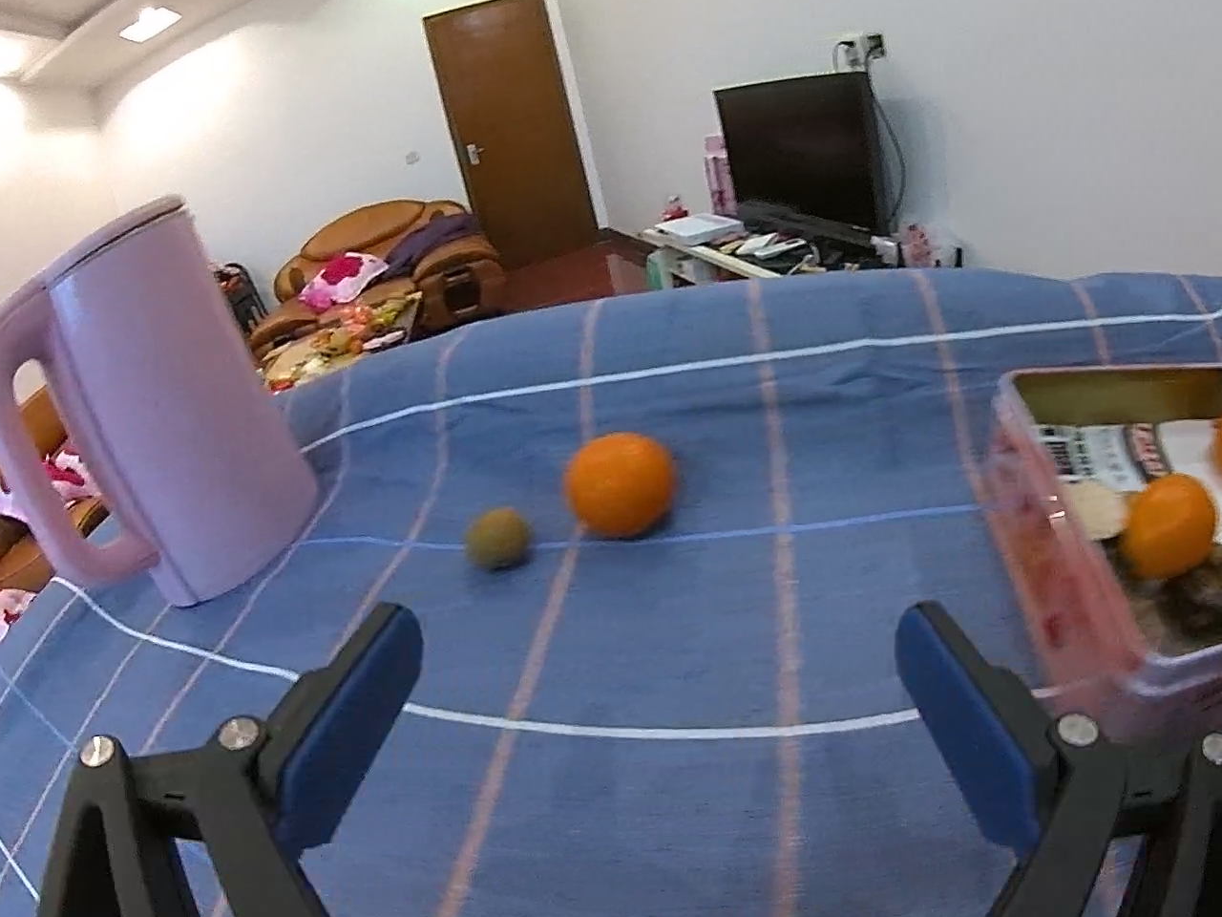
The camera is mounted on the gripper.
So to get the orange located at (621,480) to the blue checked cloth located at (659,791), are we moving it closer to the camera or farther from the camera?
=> Closer
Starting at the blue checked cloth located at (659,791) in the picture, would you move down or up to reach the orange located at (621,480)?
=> Up
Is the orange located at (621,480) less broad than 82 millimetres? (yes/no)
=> Yes
